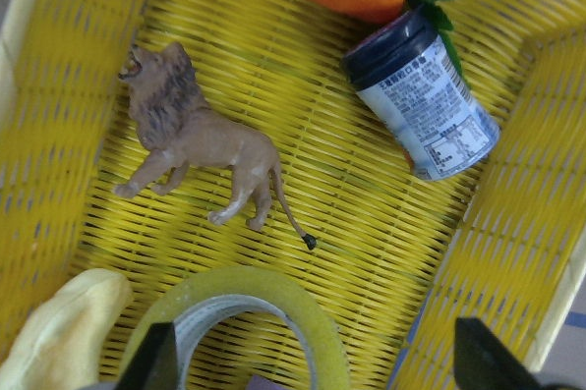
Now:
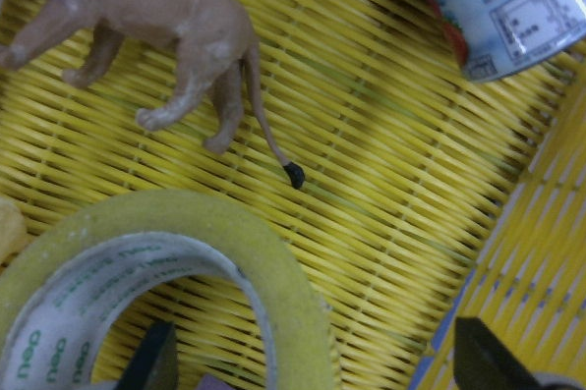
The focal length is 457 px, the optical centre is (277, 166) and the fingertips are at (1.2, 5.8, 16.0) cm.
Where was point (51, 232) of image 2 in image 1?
[164, 297]
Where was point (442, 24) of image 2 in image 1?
[397, 143]
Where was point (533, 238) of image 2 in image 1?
[467, 266]
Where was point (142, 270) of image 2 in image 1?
[216, 314]
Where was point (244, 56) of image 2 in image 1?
[271, 168]
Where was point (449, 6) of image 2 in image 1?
[400, 139]
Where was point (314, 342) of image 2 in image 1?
[335, 356]
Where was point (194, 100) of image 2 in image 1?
[243, 202]
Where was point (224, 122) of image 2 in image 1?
[259, 209]
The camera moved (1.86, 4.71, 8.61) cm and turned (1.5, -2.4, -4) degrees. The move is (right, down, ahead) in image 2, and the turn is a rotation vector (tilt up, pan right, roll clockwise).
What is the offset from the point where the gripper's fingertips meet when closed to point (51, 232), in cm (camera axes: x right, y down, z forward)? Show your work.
Match in image 1: (164, 297)
Lens distortion: small
Corrected for the turn = (164, 297) rotated by (-1.5, 2.4, 4) degrees = (174, 301)
Parallax in x = 174 − 51 = 123 px
Pixels from centre = 174 − 277 = -103 px
Depth = (focal length × move right − pixels from centre × move ahead) / parallax = (457 × 1.86 − (-103) × 8.61) / 123 = (850.02 − (-886.83)) / 123 = 1736.85 / 123 = 14.1 cm
Right of the camera = (x − centre x) × depth / focal length = (51 − 277) × 14.1 / 457 = -7.0 cm
Down from the camera = (y − centre y) × depth / focal length = (232 − 166) × 14.1 / 457 = 2.0 cm
From the fingertips = (right, down, depth) − fingertips = (-7.0, 2.0, 14.1) − (1.2, 5.8, 16.0) = (-8.2, -3.8, -1.9) cm
Between the fingers? no
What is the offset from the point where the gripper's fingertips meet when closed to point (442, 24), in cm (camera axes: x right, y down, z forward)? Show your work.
Match in image 1: (397, 143)
Lens distortion: small
Corrected for the turn = (397, 143) rotated by (-1.5, 2.4, 4) degrees = (419, 164)
Parallax in y = 164 − 24 = 140 px
Pixels from centre = 164 − 166 = -2 px
Depth = (focal length × move down − pixels from centre × move ahead) / parallax = (457 × 4.71 − (-2) × 8.61) / 140 = (2152.47 − (-17.22)) / 140 = 2169.69 / 140 = 15.5 cm
Right of the camera = (x − centre x) × depth / focal length = (442 − 277) × 15.5 / 457 = 5.6 cm
Down from the camera = (y − centre y) × depth / focal length = (24 − 166) × 15.5 / 457 = -4.8 cm
From the fingertips = (right, down, depth) − fingertips = (5.6, -4.8, 15.5) − (1.2, 5.8, 16.0) = (4.4, -10.6, -0.5) cm
Between the fingers? no
